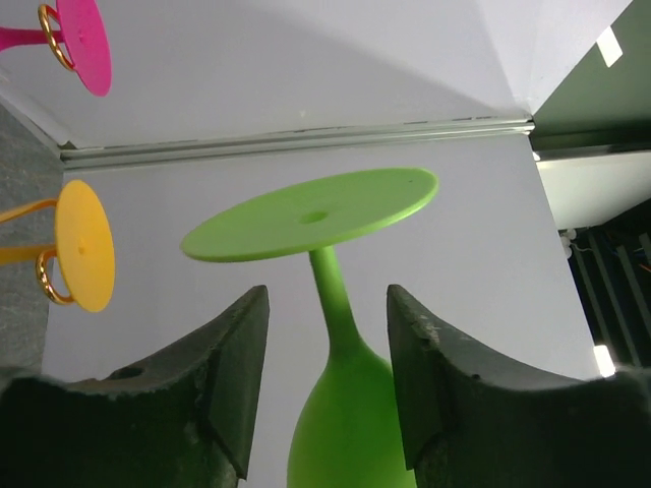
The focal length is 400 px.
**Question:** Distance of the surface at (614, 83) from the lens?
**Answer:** 108.1 cm.

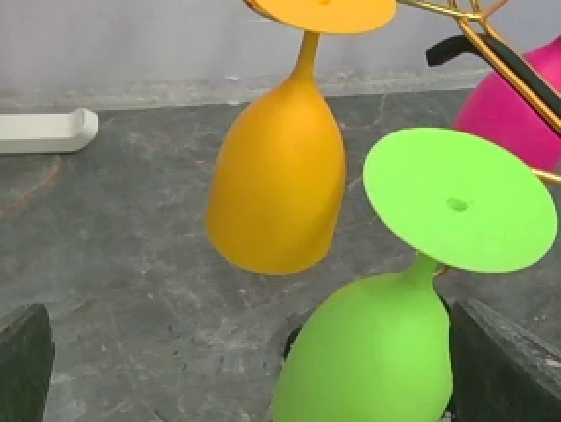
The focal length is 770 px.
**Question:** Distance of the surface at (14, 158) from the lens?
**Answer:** 65.9 cm.

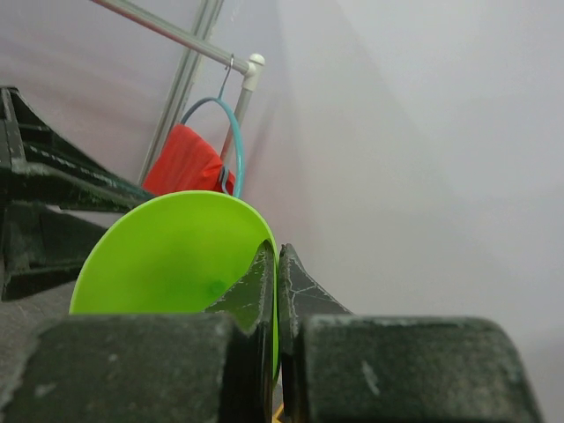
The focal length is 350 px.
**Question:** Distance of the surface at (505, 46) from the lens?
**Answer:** 52.3 cm.

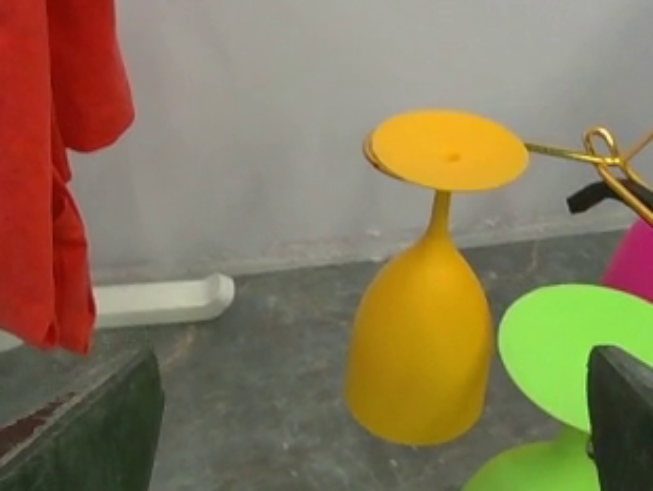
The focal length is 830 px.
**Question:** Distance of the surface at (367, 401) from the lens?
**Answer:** 45.7 cm.

